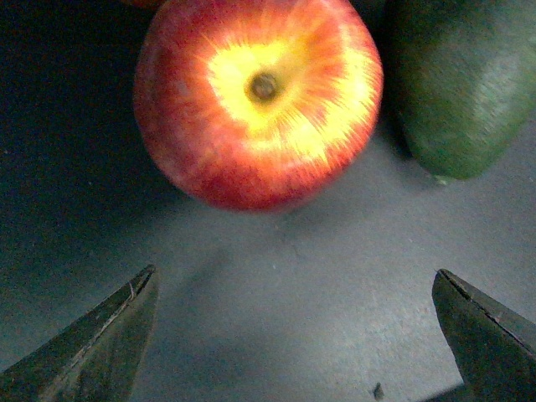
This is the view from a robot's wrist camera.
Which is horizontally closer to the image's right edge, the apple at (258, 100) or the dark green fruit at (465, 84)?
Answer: the dark green fruit
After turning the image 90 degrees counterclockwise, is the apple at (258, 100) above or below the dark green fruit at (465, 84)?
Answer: below
